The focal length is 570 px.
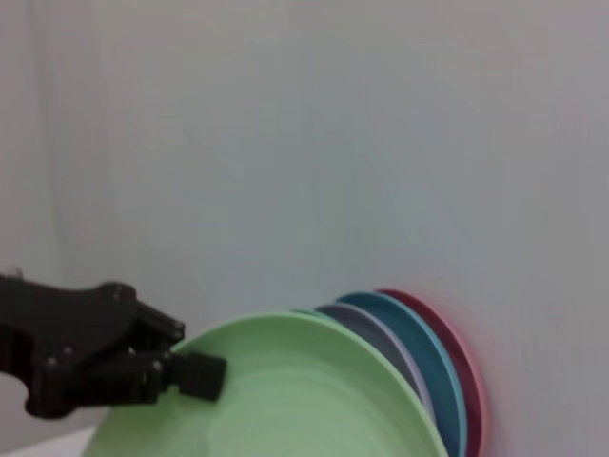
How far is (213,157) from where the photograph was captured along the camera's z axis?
701 mm

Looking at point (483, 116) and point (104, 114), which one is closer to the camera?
point (483, 116)

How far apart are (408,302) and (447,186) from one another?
108mm

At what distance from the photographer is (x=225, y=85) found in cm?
67.0

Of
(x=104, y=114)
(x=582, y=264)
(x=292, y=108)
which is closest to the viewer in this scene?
(x=582, y=264)

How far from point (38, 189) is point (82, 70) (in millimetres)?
206

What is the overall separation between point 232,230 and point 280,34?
23.2 centimetres

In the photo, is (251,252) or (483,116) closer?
(483,116)

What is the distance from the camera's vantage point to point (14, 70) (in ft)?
2.99

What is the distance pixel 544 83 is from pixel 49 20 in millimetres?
837

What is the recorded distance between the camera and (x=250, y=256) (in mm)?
676

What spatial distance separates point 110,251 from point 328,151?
480 millimetres

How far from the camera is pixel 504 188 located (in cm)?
45.2

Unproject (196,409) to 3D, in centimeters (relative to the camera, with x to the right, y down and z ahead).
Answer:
(-7.8, 12.3, 39.6)

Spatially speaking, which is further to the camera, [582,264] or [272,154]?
[272,154]

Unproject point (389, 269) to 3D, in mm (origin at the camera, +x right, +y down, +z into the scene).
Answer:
(74, 38, 539)

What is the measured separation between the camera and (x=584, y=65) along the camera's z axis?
0.40 meters

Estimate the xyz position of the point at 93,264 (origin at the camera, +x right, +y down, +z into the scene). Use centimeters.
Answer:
(-35.5, 5.6, 94.8)

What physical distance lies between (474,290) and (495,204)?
2.95 inches

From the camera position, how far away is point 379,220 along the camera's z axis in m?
0.54

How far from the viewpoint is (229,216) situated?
693 mm

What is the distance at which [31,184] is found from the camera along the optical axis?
3.068ft

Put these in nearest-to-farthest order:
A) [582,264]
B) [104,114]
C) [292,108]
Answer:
[582,264], [292,108], [104,114]
